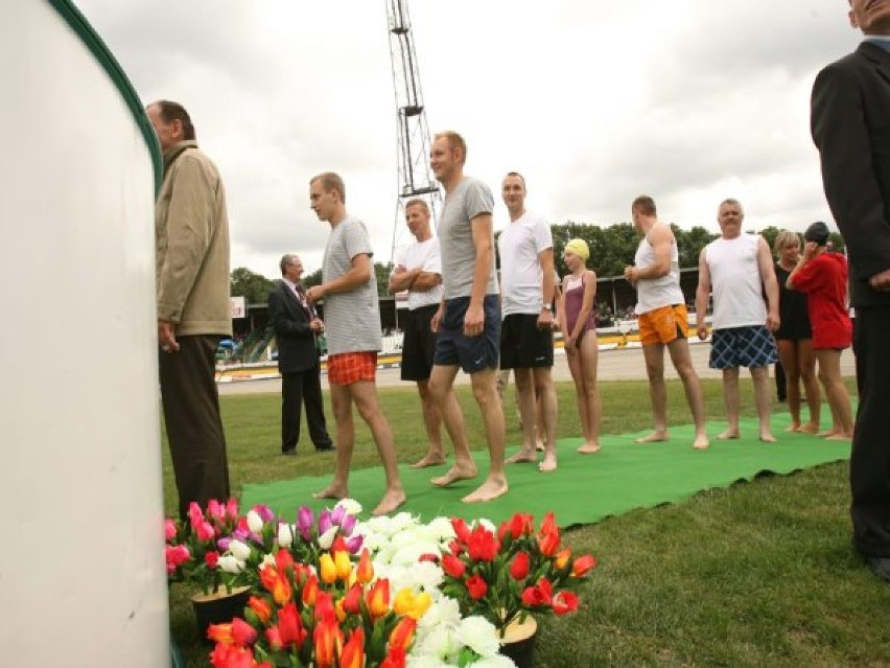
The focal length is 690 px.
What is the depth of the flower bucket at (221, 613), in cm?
231.1
